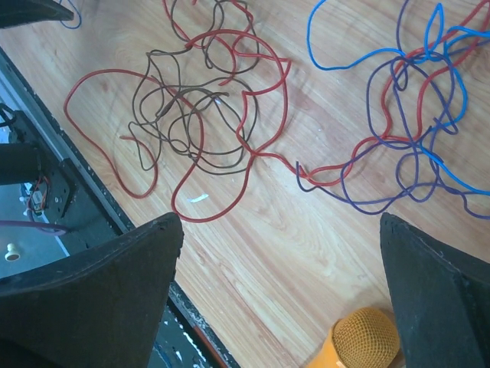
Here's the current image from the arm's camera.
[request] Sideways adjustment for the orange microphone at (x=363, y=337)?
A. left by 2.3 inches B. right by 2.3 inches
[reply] B. right by 2.3 inches
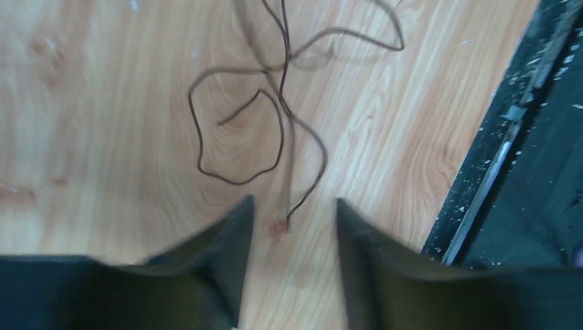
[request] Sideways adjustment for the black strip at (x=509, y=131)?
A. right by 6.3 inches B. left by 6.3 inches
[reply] A. right by 6.3 inches
